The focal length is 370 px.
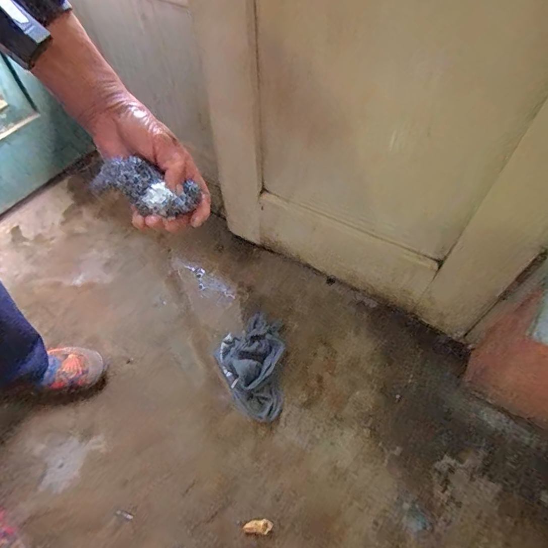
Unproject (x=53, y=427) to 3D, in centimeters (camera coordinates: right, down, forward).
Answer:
(-38.2, 26.5, 63.4)

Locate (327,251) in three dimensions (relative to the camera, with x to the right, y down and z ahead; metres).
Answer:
(0.106, -0.046, 0.733)

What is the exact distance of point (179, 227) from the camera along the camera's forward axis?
87.5 cm

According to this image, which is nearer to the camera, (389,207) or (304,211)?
(389,207)

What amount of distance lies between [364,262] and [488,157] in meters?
0.282

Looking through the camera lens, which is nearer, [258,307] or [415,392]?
[415,392]

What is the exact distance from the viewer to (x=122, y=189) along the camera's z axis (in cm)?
31.7

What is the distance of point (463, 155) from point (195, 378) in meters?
0.571

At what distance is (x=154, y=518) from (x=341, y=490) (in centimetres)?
29.6

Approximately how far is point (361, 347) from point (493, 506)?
318 millimetres

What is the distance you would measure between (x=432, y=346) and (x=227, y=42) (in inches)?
24.60

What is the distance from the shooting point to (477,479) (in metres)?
0.598

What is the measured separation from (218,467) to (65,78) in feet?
1.878

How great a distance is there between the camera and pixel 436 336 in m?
0.720

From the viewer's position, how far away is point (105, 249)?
2.823ft

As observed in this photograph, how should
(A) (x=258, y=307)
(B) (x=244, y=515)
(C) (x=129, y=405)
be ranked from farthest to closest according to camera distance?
(A) (x=258, y=307) → (C) (x=129, y=405) → (B) (x=244, y=515)

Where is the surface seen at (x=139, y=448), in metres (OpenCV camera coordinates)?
(-0.230, 0.297, 0.624)

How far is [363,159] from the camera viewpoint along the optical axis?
1.907 ft

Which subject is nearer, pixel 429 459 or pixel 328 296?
pixel 429 459

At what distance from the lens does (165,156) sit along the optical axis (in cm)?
32.7

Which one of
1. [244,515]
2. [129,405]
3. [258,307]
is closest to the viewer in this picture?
[244,515]

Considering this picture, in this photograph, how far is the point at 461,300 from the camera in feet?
2.096

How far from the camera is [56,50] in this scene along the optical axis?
0.299 meters
